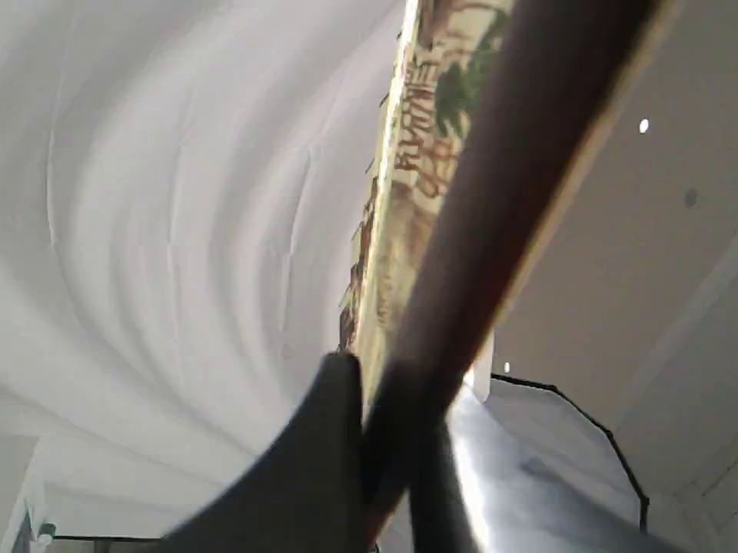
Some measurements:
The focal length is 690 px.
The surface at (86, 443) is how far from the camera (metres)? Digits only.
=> 2.02
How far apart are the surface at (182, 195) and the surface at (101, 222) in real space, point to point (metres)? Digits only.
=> 0.19
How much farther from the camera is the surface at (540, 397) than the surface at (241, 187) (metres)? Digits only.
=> 0.98
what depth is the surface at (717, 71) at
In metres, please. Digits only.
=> 2.74
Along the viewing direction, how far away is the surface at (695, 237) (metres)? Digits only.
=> 3.30
